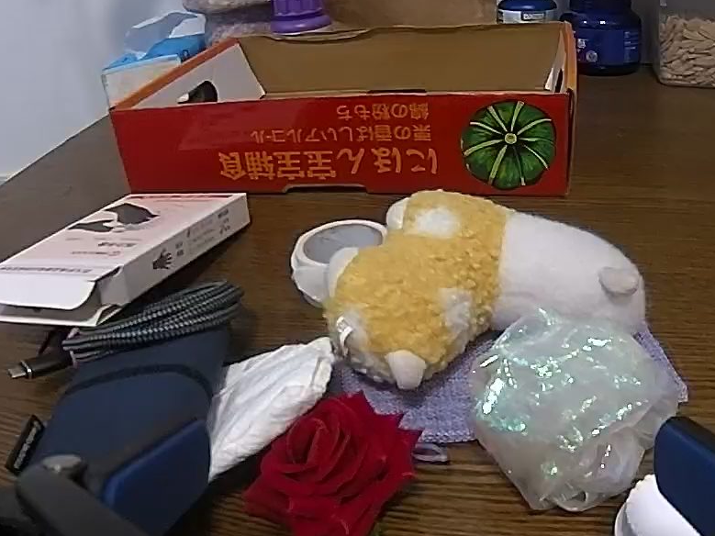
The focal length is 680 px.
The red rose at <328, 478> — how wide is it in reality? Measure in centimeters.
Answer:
4.0 centimeters
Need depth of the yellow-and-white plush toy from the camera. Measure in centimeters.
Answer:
27.3 centimeters
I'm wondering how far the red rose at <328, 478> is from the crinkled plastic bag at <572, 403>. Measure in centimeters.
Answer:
8.1 centimeters
